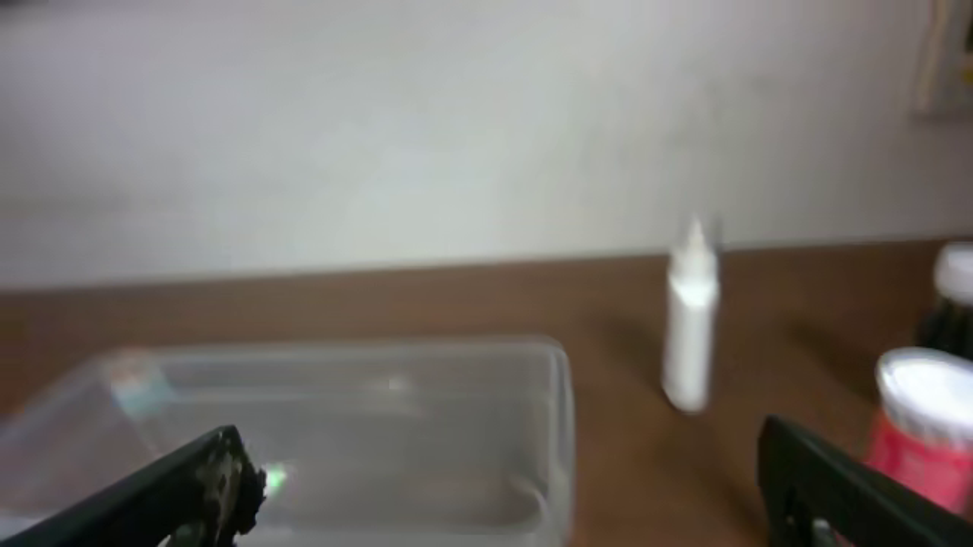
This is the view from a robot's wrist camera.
[request] When the gripper slides sideways to push the white bottle at pixel x=690, y=318, which side of the gripper trails, left or right, from the camera's view?
A: left B: right
[reply] A: left
[request] Is the pixel column number of the white cap at pixel x=920, y=411 lower than that of the image's centre column?
A: yes B: no
[reply] B: no
[request] To push the white bottle at pixel x=690, y=318 off the nearer of the photo's left and right edges, which side of it do I poke, right or left?
A: left B: right
[reply] A: left
[request] If a flash went off at the camera, which object would its light reach last, the white cap at pixel x=920, y=411 or the white bottle at pixel x=690, y=318?
A: the white bottle B: the white cap
[reply] A: the white bottle
